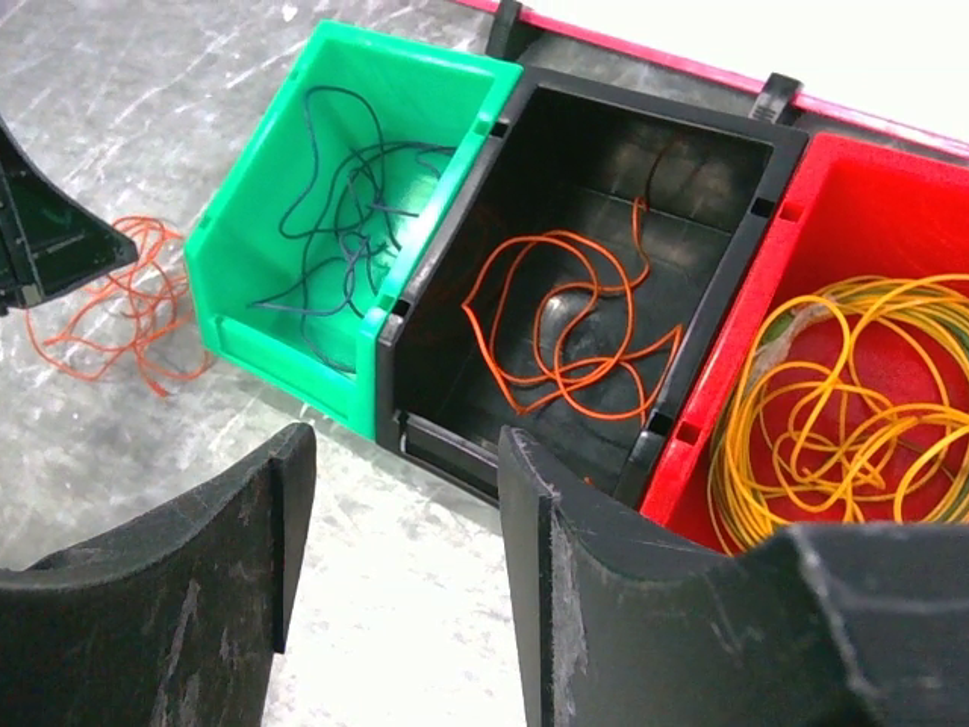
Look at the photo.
the black bin at (686, 168) offset from fingertips along pointing direction (cm):
17
the black bin at (686, 168) side-to-side offset relative to the gripper (cm; use signs: + is right):
+12
end effector tip to the red bin at (913, 199) distance (cm):
21
